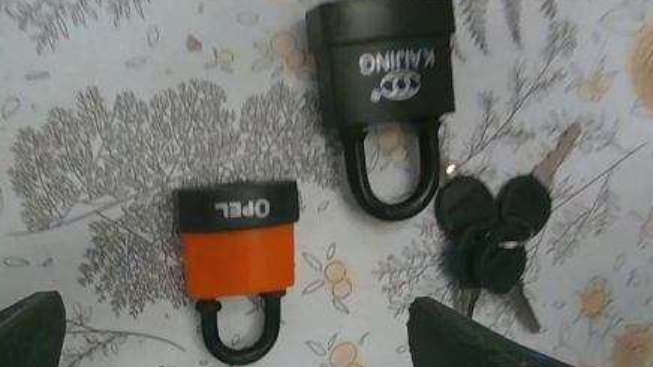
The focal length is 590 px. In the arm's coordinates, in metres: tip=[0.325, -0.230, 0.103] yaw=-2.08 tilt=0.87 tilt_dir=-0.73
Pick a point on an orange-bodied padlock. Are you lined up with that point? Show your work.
Orange-bodied padlock: at (237, 228)
Where the gripper would land if it went straight down: (187, 279)
Error right in the picture ≈ 0.017 m
Error up in the picture ≈ 0.020 m
Picture right, in the arm's axes = (cos(yaw), sin(yaw)) = (cos(-2.08), sin(-2.08)) = (-0.487, -0.873)
Picture up, in the arm's axes = (-sin(yaw), cos(yaw)) = (0.873, -0.487)
Move = error right * picture right + error up * picture up = 0.017 * (-0.487, -0.873) + 0.020 * (0.873, -0.487) = (0.009, -0.025) m
New position = tip + move = (0.325, -0.230) + (0.009, -0.025) = (0.334, -0.255) m
Distance to move = sqrt(0.009^2 + (-0.025)^2) = 0.027 m
Lined up (within 0.02 m)? 0.027 >= 0.02, so no
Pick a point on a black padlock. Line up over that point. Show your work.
Black padlock: at (379, 48)
Where the gripper would land if it went straight down: (187, 279)
Error right in the picture ≈ 0.069 m
Error up in the picture ≈ 0.087 m
Picture right, in the arm's axes = (cos(yaw), sin(yaw)) = (cos(-2.08), sin(-2.08)) = (-0.487, -0.873)
Picture up, in the arm's axes = (-sin(yaw), cos(yaw)) = (0.873, -0.487)
Move = error right * picture right + error up * picture up = 0.069 * (-0.487, -0.873) + 0.087 * (0.873, -0.487) = (0.042, -0.103) m
New position = tip + move = (0.325, -0.230) + (0.042, -0.103) = (0.367, -0.333) m
Distance to move = sqrt(0.042^2 + (-0.103)^2) = 0.111 m
Lined up already (within 0.02 m)? 0.111 >= 0.02, so no
